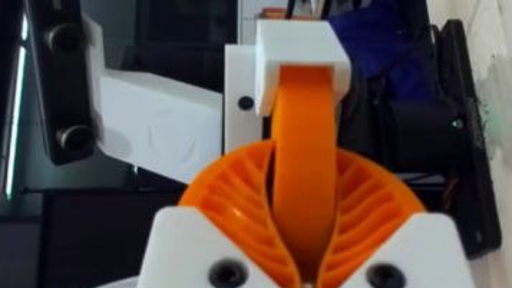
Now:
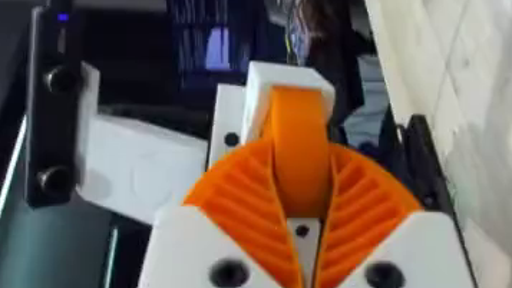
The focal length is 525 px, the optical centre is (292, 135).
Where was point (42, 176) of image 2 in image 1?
[61, 136]
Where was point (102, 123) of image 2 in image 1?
[113, 81]
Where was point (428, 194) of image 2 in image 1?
[457, 116]
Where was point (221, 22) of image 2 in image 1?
out of view
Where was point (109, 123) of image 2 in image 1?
[120, 80]
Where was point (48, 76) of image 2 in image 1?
[48, 35]
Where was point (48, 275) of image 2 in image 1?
hidden
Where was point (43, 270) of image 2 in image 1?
hidden
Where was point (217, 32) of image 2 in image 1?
out of view
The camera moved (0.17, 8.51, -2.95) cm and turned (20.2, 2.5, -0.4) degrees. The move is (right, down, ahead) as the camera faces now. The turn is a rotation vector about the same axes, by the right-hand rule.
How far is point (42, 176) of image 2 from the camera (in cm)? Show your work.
In image 1: (61, 136)
Lens distortion: small
Without the rotation = (61, 136) rotated by (-20.2, -2.5, 0.4) degrees = (16, 330)
Parallax in y = 330 − 176 = 154 px
Pixels from centre = 330 − 135 = 195 px
Depth = (focal length × move down − pixels from centre × move ahead) ÷ parallax = (525 × 8.51 − 195 × (-2.95)) ÷ 154 = (4467.75 − (-575.25)) ÷ 154 = 5043 ÷ 154 = 32.7 cm
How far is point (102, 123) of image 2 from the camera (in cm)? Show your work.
In image 1: (113, 81)
Lens distortion: small
Without the rotation = (113, 81) rotated by (-20.2, -2.5, 0.4) degrees = (81, 268)
Parallax in y = 268 − 123 = 145 px
Pixels from centre = 268 − 135 = 133 px
Depth = (focal length × move down − pixels from centre × move ahead) ÷ parallax = (525 × 8.51 − 133 × (-2.95)) ÷ 145 = (4467.75 − (-392.35)) ÷ 145 = 4860.1 ÷ 145 = 33.5 cm
